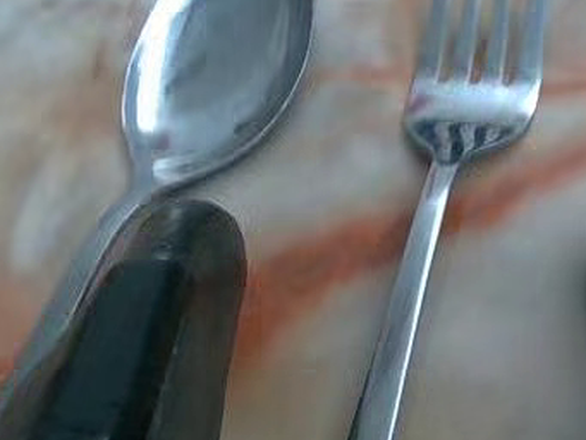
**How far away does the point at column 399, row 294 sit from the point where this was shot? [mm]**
112 millimetres

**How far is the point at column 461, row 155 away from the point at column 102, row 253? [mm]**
71 millimetres

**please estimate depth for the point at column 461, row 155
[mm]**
123 millimetres

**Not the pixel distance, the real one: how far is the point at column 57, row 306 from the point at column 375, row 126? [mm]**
70 millimetres

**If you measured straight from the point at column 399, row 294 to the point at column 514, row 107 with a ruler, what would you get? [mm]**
43 millimetres

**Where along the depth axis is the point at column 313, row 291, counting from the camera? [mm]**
119 millimetres

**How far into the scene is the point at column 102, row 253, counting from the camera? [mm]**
135 millimetres

